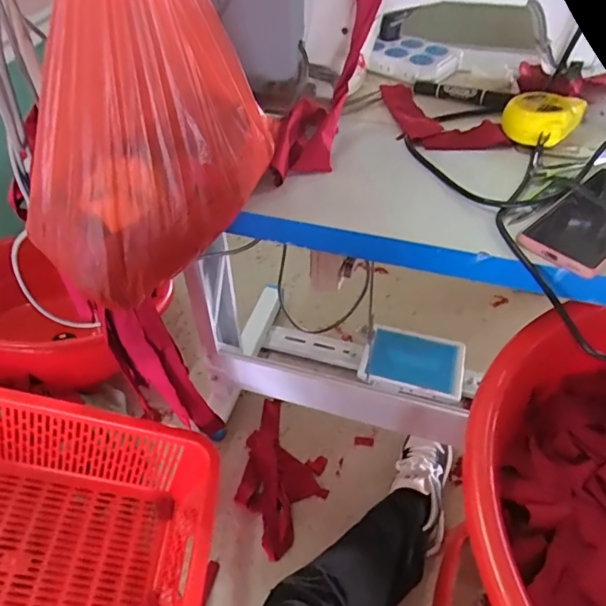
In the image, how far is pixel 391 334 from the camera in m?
1.258

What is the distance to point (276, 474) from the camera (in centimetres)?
111.5

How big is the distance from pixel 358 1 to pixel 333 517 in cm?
90.7

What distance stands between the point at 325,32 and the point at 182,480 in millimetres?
834

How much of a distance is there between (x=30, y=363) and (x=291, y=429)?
0.591 m

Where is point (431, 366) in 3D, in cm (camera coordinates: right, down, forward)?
(31.2, 15.6, 122.8)

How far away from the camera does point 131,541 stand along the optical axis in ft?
3.192

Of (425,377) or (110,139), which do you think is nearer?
(110,139)

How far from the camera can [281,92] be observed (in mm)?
727

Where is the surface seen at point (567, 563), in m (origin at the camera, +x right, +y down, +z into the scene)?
(0.241, 0.238, 0.460)

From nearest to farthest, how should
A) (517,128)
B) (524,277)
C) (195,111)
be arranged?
1. (195,111)
2. (524,277)
3. (517,128)

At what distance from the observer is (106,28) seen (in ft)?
1.376

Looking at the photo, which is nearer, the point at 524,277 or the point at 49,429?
the point at 524,277

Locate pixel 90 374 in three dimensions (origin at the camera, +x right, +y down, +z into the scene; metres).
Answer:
(-0.486, 0.165, 1.120)

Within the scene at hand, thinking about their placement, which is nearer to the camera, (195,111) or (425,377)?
(195,111)

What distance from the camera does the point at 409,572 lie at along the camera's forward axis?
0.877 m

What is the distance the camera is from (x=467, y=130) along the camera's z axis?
0.632m

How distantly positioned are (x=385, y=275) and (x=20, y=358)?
38.55 inches

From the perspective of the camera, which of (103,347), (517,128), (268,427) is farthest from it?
(268,427)

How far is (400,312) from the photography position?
1.434 m

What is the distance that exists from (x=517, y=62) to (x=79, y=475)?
1082 millimetres

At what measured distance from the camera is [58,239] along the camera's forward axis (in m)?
0.499

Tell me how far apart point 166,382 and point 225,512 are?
1.257 ft
